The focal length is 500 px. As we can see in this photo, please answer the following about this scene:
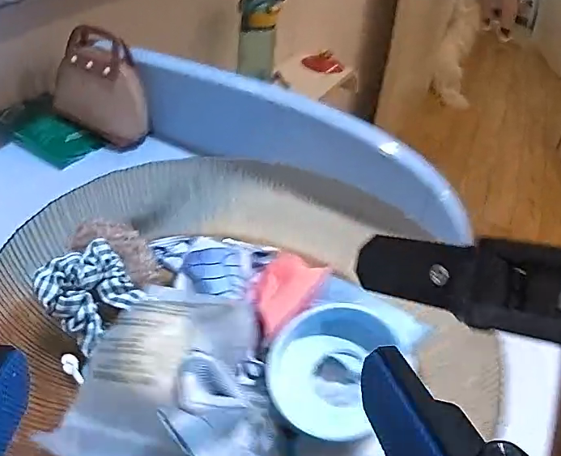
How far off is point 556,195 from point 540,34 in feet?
7.087

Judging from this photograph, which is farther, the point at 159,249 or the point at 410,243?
the point at 159,249

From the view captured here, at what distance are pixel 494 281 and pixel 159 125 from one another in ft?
1.382

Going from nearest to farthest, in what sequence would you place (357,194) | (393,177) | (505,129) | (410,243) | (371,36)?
(410,243), (357,194), (393,177), (371,36), (505,129)

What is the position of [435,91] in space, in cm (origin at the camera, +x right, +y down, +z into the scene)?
(90.8, -75.8, 267.8)

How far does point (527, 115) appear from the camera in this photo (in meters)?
2.753

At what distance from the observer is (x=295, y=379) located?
0.759 ft

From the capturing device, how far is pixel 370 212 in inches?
13.36

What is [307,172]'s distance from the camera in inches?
13.81

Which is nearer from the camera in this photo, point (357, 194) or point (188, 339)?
point (188, 339)

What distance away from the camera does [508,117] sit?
2.678 meters

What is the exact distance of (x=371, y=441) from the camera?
21.8 cm

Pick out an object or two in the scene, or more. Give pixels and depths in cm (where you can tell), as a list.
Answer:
- round gold wire basket (197, 180)
- brown handbag (99, 91): 42.9 cm
- pale blue tape ring (326, 382)
- striped scrunchie (79, 281): 23.9 cm
- plaid bow (221, 406): 16.7 cm

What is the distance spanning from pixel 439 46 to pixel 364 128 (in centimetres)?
233.5

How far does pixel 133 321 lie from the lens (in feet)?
0.656

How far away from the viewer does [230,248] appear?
298 millimetres

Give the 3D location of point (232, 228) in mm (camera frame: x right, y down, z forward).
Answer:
(-35, 1, 369)

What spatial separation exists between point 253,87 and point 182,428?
31.9cm
